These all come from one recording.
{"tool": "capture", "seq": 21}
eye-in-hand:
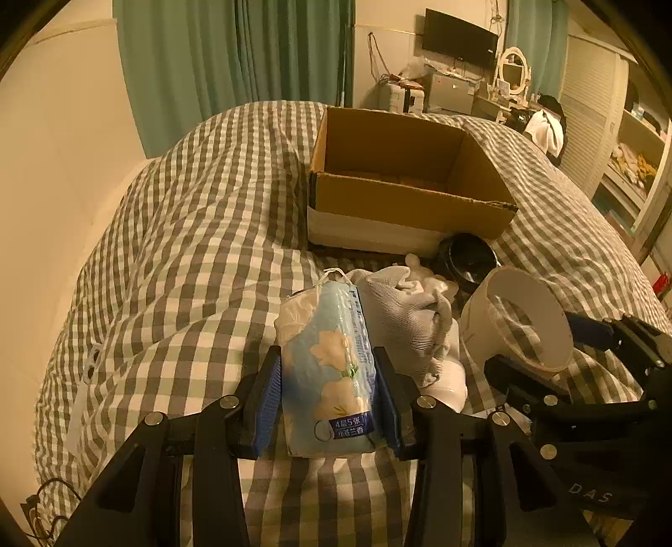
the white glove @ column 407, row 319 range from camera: 15 centimetres
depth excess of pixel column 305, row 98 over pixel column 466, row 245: 158 centimetres
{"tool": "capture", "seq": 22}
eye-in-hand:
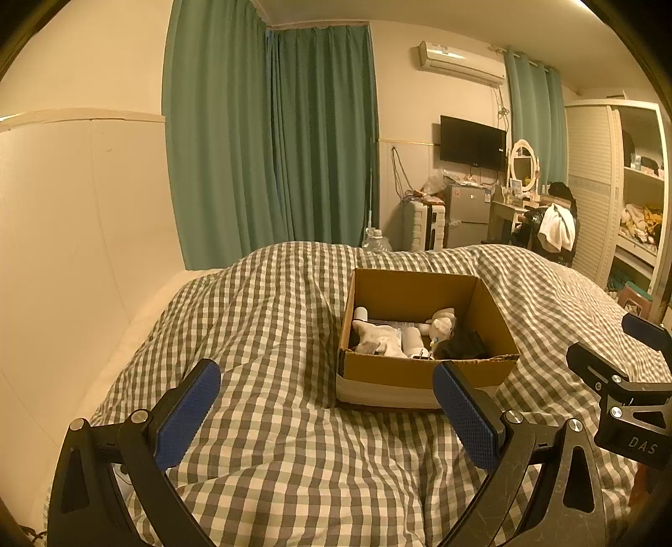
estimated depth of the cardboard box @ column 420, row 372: 25 centimetres
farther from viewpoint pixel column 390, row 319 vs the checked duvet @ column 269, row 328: pixel column 390, row 319
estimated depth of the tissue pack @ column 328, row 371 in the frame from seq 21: 9 centimetres
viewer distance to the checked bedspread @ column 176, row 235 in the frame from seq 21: 20 centimetres
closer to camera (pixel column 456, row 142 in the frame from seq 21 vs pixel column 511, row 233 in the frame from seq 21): pixel column 511, row 233 in the frame from seq 21
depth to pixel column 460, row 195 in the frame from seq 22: 180 centimetres
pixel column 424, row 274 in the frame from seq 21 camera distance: 25 centimetres
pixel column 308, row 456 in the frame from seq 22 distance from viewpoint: 19 centimetres
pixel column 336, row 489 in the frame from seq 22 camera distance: 17 centimetres
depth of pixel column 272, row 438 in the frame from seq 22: 20 centimetres
